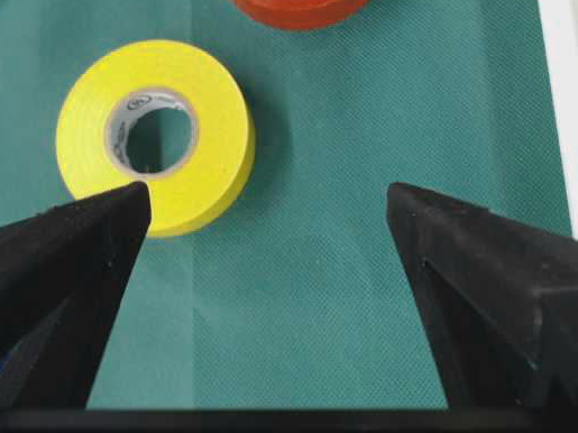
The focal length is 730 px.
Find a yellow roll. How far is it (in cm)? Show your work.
Pixel: (146, 76)
Endpoints: (72, 89), (246, 180)
Size in pixels = √((246 - 72)² + (180 - 89)²) = 196 px
Physical size ≈ 7.6 cm
Distance from the camera = focal length × physical size / size in pixels = 730 × 7.6 / 196 = 28.3 cm
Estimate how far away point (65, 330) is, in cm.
12.5
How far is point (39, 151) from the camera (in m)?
0.299
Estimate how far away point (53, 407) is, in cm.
11.4
